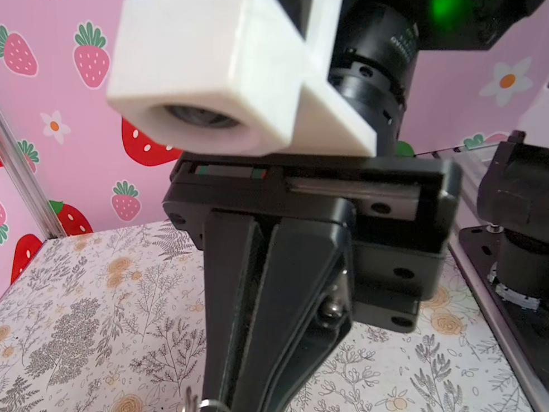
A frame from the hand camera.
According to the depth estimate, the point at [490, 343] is 40.4 cm from the camera.
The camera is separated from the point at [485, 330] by 41.8 cm.
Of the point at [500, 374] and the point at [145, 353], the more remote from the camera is the point at [145, 353].
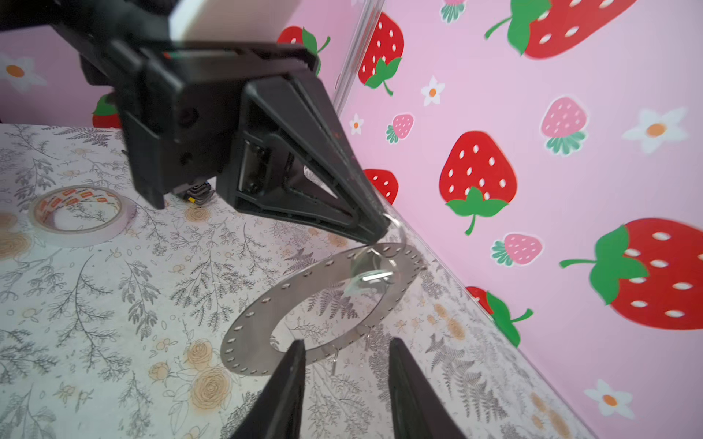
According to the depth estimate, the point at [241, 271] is 39.2 cm from the camera.
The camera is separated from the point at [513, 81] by 50.0 cm.
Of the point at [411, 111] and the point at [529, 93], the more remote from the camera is the point at [411, 111].
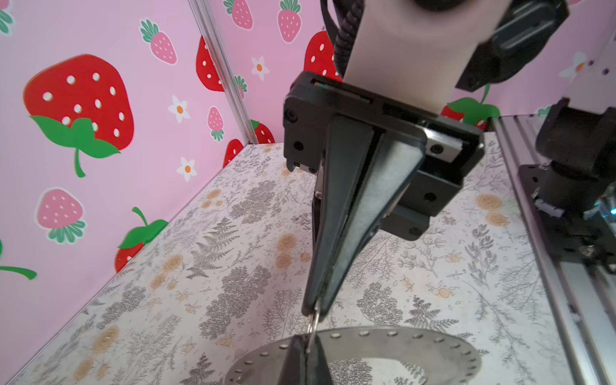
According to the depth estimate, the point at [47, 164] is 43.3 cm from the camera.
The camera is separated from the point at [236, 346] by 32.3 cm.
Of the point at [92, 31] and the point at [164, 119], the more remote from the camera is the point at [164, 119].
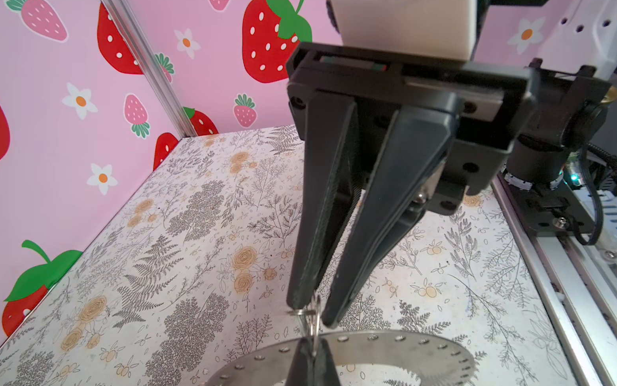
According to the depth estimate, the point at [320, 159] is 10.5 cm from the camera.
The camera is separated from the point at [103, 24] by 60.7 cm.
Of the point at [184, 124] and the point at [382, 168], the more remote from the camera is the point at [184, 124].
